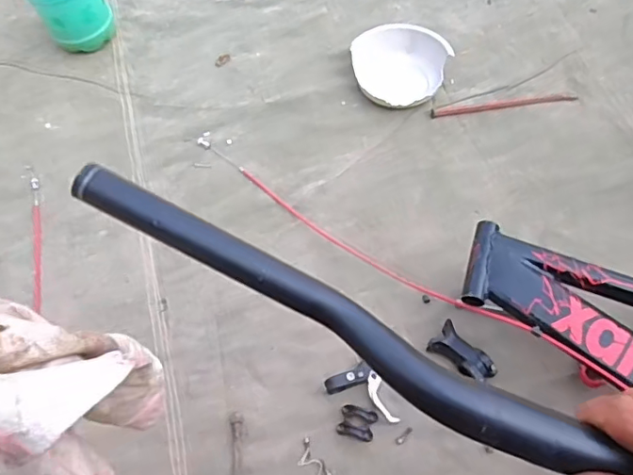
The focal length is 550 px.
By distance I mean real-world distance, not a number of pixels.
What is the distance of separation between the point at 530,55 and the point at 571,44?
93 millimetres

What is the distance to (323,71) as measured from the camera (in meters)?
1.06

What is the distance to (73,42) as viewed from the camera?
1076mm

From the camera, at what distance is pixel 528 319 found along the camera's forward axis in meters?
0.68

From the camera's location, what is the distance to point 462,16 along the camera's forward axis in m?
1.12

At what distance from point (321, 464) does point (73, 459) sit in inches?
14.37

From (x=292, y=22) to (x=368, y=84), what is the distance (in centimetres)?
26.9

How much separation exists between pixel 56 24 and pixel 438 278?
819 millimetres

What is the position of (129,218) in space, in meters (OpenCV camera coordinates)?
(-0.099, -0.010, 0.305)

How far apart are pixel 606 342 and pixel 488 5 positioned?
2.577 ft

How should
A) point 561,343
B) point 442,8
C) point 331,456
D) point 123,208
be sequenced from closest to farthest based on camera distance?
point 123,208
point 561,343
point 331,456
point 442,8

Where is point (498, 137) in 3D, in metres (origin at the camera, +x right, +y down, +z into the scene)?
(0.332, -0.183, 0.977)

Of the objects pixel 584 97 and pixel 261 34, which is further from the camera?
pixel 261 34

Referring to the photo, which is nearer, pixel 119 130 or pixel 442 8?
pixel 119 130

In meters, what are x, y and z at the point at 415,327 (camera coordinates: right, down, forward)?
(0.155, 0.140, 0.843)

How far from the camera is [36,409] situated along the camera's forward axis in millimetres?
264

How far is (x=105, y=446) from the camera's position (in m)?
0.76

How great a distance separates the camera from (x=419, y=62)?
1.02 metres

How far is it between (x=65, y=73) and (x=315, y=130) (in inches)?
19.53

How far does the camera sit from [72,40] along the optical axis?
1069 mm

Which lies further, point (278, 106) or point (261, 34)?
point (261, 34)

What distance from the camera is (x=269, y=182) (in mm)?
954

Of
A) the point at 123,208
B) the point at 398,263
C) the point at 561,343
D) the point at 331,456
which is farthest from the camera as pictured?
the point at 398,263
